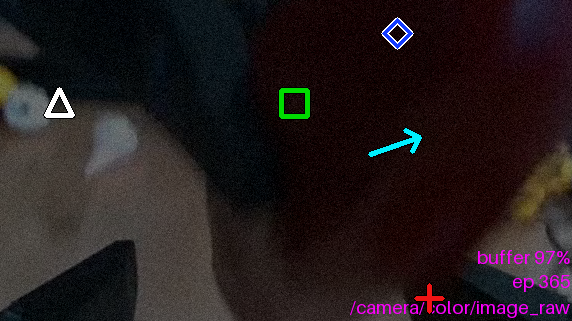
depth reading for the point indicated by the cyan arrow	66 millimeters
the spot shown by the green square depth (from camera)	74 millimeters
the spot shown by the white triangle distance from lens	544 millimeters
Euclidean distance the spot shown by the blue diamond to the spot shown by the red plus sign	54 millimeters
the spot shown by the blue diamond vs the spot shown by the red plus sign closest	The spot shown by the blue diamond
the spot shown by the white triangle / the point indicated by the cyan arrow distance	554 millimeters
